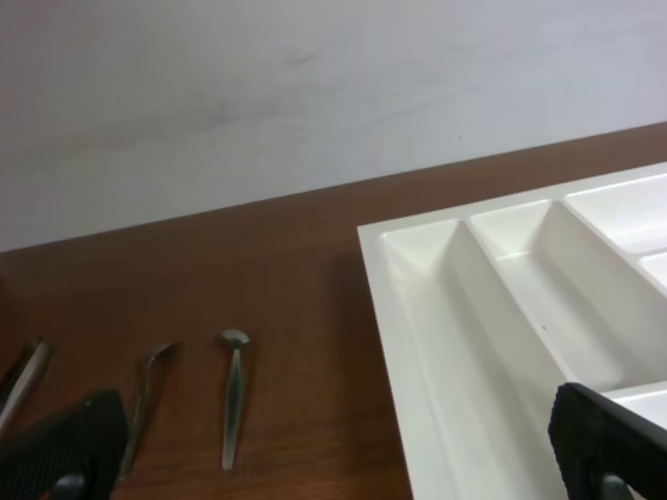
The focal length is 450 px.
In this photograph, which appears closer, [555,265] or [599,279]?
[599,279]

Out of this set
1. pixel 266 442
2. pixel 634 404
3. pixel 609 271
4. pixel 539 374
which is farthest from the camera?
pixel 609 271

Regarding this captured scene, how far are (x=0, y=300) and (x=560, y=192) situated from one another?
629 mm

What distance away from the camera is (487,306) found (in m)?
0.35

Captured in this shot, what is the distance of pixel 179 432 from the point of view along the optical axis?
0.32 meters

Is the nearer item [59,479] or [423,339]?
[59,479]

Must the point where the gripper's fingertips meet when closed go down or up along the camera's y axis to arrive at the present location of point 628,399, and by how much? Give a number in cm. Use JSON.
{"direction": "down", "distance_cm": 3.8}

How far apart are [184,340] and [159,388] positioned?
0.178 ft

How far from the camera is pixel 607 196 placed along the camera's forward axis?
15.14 inches

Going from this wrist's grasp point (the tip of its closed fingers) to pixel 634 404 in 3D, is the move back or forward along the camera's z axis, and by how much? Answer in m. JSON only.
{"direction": "forward", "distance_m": 0.117}

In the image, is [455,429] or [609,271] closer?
[455,429]

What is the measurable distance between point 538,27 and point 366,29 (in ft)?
0.68

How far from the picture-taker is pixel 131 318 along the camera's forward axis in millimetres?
452

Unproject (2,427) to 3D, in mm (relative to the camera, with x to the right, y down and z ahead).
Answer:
(-262, 140, 358)

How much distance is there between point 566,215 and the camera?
14.68 inches

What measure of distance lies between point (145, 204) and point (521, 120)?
1.718 ft

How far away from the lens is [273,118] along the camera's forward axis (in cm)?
57.9

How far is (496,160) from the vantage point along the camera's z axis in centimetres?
59.0

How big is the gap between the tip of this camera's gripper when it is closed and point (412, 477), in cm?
14.2

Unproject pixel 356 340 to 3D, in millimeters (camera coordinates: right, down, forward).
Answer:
(18, 73, 360)

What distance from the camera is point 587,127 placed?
0.59 m

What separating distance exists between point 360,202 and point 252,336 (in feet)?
0.81

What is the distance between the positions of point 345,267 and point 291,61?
0.27 meters

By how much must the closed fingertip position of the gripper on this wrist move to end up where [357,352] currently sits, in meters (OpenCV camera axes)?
(0.018, 0.045, 0.254)

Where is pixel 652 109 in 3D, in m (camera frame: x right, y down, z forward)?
(0.420, -0.186, 0.581)

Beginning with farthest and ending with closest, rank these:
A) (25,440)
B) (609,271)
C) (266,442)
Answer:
1. (609,271)
2. (266,442)
3. (25,440)

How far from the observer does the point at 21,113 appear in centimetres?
57.0
